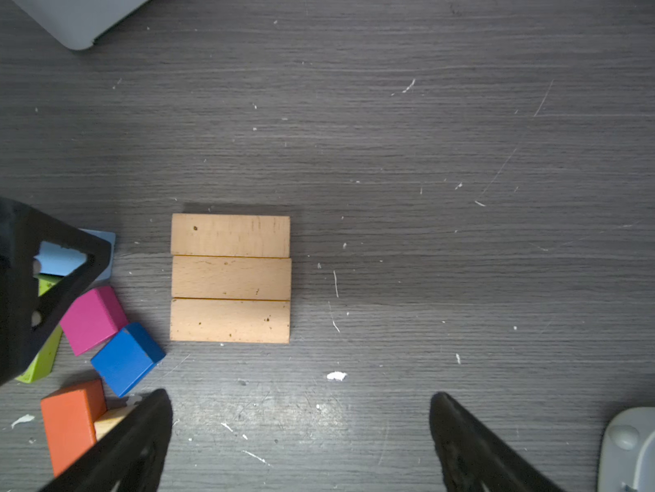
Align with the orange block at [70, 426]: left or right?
left
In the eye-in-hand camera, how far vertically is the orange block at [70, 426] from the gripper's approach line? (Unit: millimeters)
81 millimetres down
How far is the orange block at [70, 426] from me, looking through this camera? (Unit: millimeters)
~169 millimetres
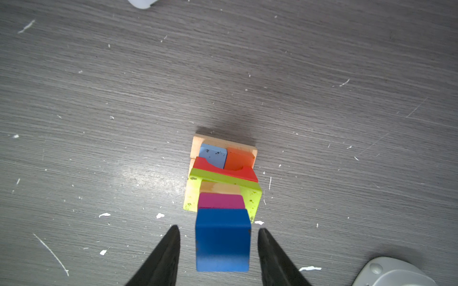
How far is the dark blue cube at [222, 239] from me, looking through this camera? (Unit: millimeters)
~86 millimetres
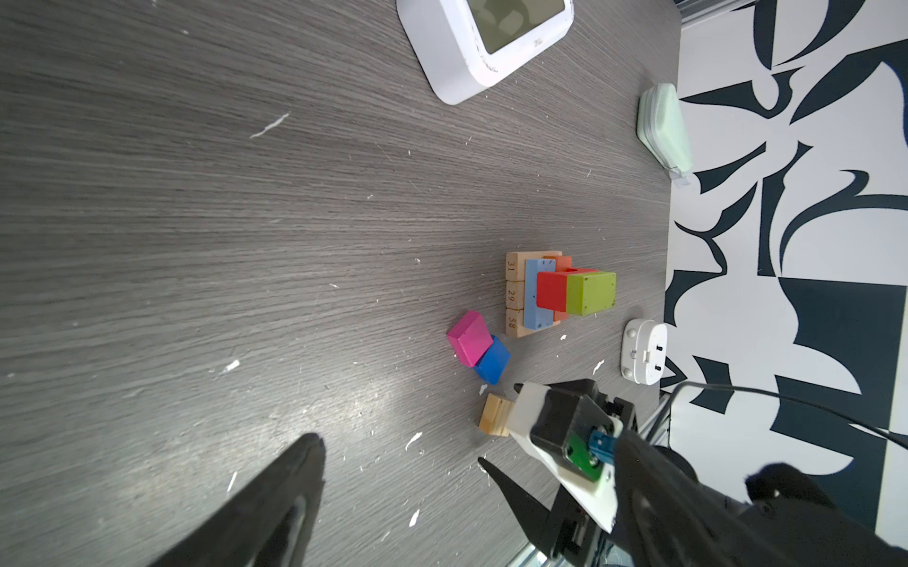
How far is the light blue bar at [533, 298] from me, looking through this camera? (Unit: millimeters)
~289 millimetres
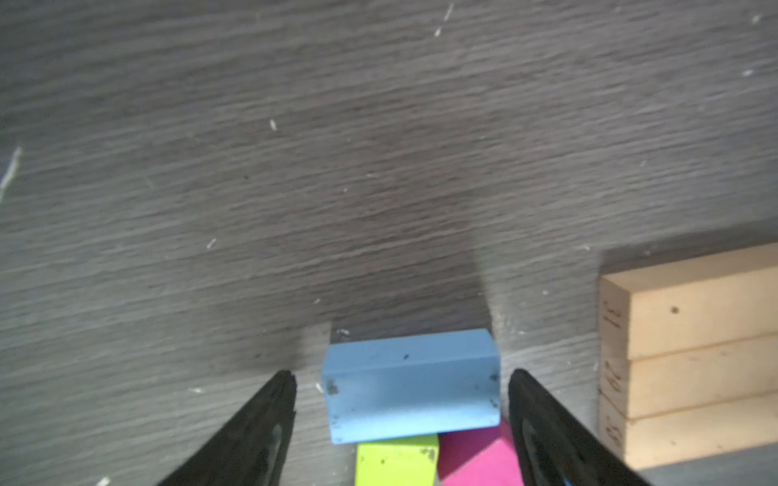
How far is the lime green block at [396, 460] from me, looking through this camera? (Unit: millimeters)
~99 millimetres
